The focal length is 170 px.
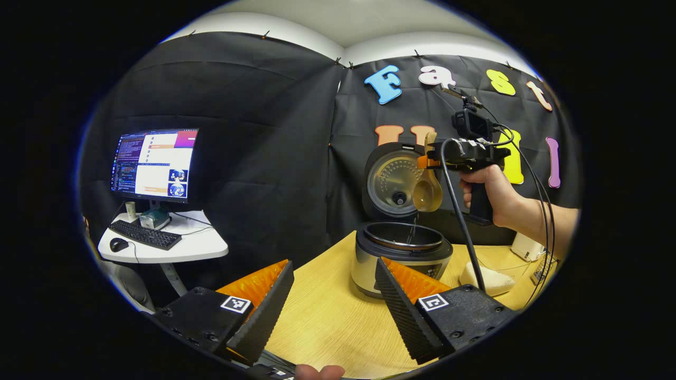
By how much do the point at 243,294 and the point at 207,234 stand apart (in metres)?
0.490

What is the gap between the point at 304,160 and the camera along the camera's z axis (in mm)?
885

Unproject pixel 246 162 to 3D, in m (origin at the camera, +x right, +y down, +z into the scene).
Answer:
(-0.426, -0.155, 0.701)

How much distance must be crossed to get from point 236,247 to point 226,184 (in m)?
0.349

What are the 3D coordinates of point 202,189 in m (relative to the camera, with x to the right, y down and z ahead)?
(-0.604, -0.010, 0.572)

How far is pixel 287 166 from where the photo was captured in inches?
32.64

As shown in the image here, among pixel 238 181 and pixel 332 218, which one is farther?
pixel 332 218

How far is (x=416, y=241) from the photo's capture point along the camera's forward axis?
1.284ft

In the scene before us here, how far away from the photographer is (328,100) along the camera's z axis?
3.087 feet

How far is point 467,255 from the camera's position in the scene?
1.559 ft

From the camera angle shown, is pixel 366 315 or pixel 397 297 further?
pixel 366 315

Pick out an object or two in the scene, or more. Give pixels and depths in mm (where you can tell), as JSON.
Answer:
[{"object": "spoon", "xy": [428, 192]}, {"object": "counter", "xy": [327, 316], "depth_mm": 231}, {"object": "cooker", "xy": [402, 253], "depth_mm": 263}]

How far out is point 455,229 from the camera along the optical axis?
24.44 inches

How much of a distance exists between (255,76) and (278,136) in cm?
42.4

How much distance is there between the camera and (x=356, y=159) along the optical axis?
2.894 ft

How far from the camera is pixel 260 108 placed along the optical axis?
26.97 inches

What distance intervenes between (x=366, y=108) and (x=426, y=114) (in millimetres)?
368

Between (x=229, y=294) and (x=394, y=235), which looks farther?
(x=394, y=235)
